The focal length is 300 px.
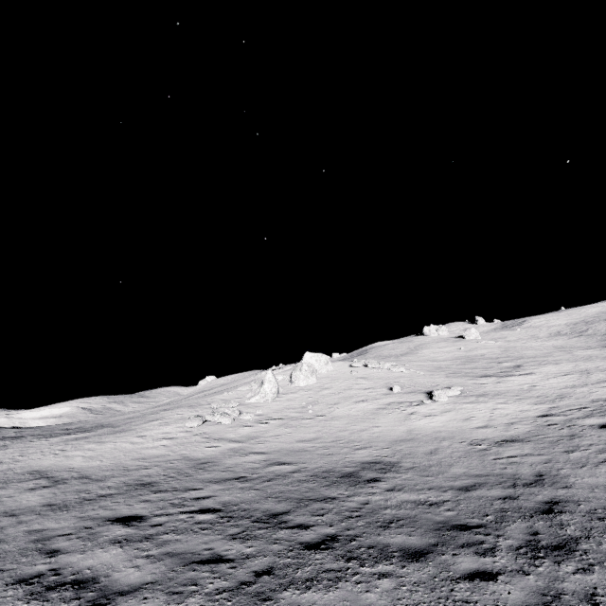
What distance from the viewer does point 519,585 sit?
16.5ft

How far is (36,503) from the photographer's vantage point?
10.5 meters

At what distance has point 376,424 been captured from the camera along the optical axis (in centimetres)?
1828

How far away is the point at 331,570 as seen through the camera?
19.2 ft

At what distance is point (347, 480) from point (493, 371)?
27561mm

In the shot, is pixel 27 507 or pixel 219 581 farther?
pixel 27 507

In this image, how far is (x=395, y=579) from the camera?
17.7 ft

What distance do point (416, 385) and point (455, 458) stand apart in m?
14.0

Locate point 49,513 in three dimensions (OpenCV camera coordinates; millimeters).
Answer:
(-7987, 6643, 9555)

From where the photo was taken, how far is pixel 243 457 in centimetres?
1462

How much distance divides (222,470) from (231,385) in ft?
177

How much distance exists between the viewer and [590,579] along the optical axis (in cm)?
502

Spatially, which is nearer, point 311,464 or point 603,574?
point 603,574

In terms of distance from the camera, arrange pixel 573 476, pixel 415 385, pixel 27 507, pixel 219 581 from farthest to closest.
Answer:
pixel 415 385, pixel 27 507, pixel 573 476, pixel 219 581

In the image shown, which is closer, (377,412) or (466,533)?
(466,533)

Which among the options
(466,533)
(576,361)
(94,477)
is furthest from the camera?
(576,361)

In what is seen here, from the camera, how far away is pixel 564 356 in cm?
3641

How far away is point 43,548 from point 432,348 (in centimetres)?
5560

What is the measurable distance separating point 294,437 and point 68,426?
25.0 metres

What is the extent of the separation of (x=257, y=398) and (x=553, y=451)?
1980 cm

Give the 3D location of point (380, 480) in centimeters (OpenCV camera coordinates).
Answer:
(275, 634, 1081)

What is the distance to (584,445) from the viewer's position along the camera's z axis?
38.3 ft

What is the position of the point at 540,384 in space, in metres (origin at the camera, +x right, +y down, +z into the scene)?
(18.71, 6.46, 23.91)
